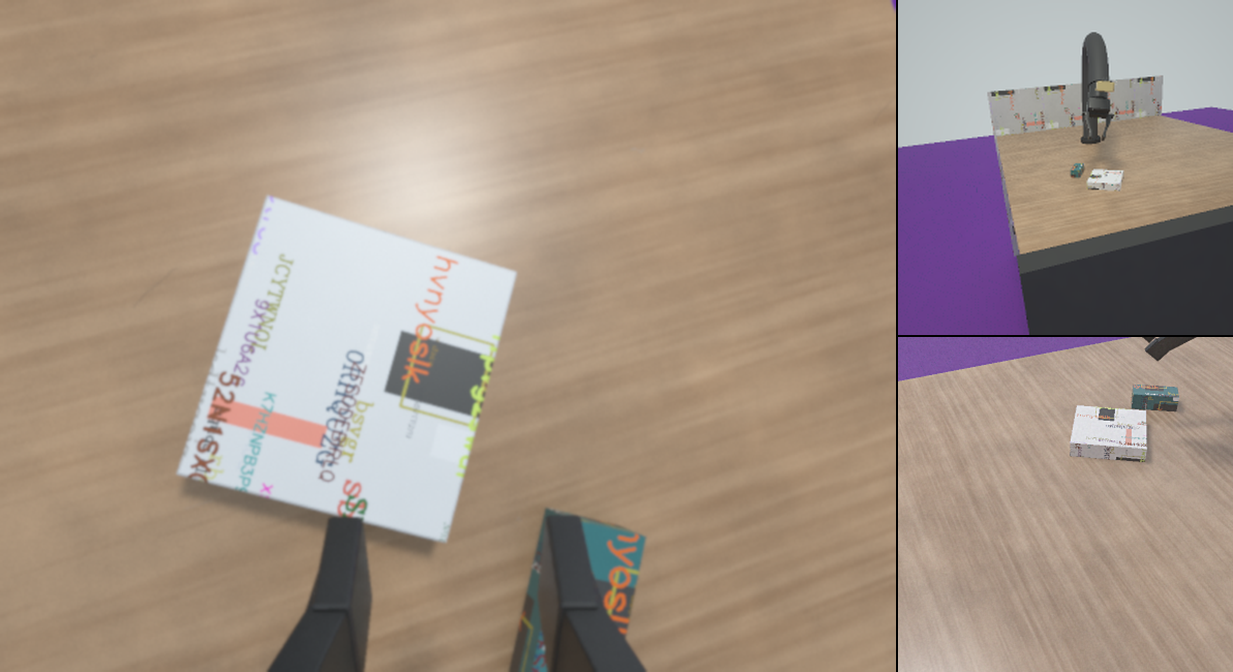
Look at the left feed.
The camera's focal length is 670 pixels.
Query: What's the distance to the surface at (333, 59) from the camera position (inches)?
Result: 10.3 in
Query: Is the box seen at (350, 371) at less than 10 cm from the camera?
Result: no
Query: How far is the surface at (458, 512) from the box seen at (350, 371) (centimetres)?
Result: 6.9 cm
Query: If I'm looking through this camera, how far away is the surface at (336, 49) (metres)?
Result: 0.261 m
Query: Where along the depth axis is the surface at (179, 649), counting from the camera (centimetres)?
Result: 23.0 cm
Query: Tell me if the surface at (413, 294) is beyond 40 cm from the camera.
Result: no
